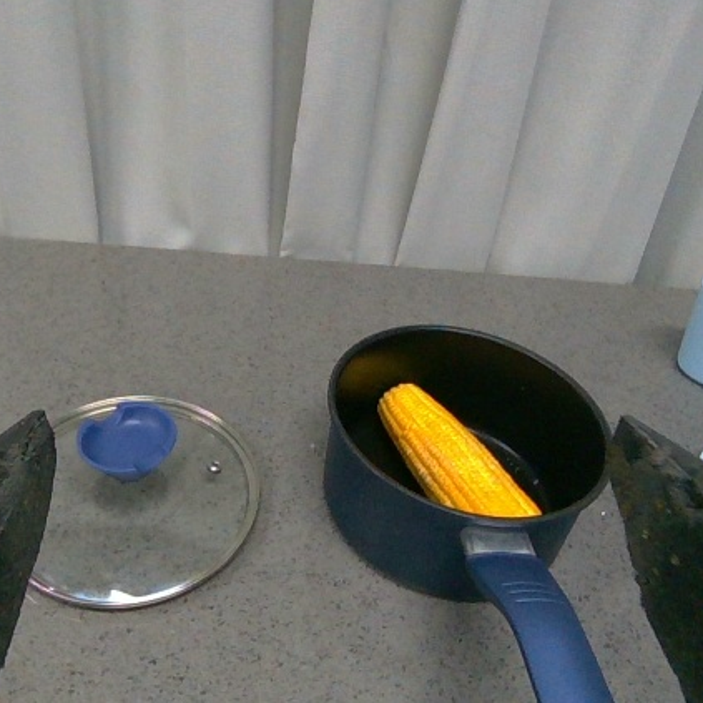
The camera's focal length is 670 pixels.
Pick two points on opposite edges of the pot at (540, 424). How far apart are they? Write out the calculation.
Actual size ≈ 14.3 cm
Edges: (331, 514), (579, 513)
Size in the image = √((579 - 331)² + (514 - 513)²) = 248 px
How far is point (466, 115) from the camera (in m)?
0.615
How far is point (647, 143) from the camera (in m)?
0.642
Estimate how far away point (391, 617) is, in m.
0.377
